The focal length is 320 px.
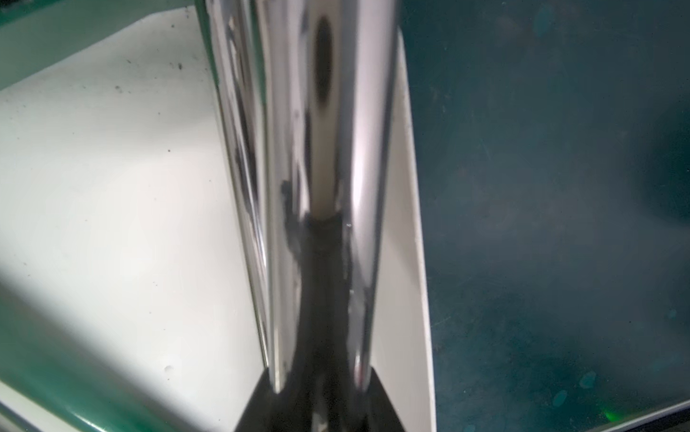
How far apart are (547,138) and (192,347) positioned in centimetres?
24.0

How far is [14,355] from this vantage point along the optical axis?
13.1cm

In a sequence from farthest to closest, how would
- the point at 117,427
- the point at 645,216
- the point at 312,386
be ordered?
the point at 645,216 → the point at 117,427 → the point at 312,386

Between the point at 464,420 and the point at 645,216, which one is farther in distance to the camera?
the point at 464,420

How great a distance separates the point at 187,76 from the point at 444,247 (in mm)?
172

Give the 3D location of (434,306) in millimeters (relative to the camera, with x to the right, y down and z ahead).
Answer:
(60, 57, 228)

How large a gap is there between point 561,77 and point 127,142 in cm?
23.2

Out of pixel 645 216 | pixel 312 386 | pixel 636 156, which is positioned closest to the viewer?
pixel 312 386

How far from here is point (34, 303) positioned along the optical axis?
0.141m

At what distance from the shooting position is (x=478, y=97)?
184 mm

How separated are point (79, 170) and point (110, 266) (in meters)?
0.046

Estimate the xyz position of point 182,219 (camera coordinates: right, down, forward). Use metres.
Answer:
(-0.081, 0.001, 0.151)

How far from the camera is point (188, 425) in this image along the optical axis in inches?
7.64

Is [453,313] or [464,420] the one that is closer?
[453,313]

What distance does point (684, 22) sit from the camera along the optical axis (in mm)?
206

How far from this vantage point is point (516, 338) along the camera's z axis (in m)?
0.261

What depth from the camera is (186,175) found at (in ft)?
0.477

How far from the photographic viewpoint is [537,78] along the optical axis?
191 millimetres

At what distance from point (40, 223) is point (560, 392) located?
0.389m

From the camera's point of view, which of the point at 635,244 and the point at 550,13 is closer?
the point at 550,13

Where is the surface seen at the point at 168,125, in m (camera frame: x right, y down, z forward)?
(-0.081, -0.039, 0.136)

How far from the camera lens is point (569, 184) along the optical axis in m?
0.224

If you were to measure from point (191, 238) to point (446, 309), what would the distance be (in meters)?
0.172
